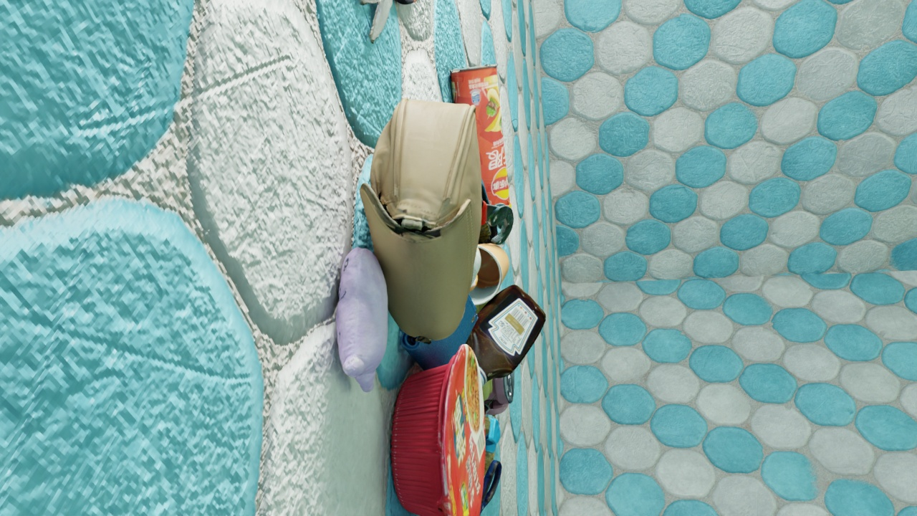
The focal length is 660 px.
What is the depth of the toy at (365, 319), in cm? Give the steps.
Edge pixels: (364, 248), (364, 391)
Physical size parallel to the image plane ≈ 10.9 cm
Size in pixels = 391 - 248 = 143 px
Depth = focal length · physical size / size in pixels = 660 · 10.9 / 143 = 50.3 cm
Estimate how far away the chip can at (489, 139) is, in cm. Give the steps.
Edge pixels: (479, 67), (491, 204)
Physical size parallel to the image plane ≈ 20.3 cm
Size in pixels = √((491 - 479)² + (204 - 67)²) = 138 px
Depth = focal length · physical size / size in pixels = 660 · 20.3 / 138 = 97.1 cm
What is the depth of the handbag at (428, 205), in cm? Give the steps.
Edge pixels: (428, 101), (411, 337)
Physical size parallel to the image plane ≈ 20.2 cm
Size in pixels = √((428 - 411)² + (337 - 101)²) = 237 px
Depth = focal length · physical size / size in pixels = 660 · 20.2 / 237 = 56.3 cm
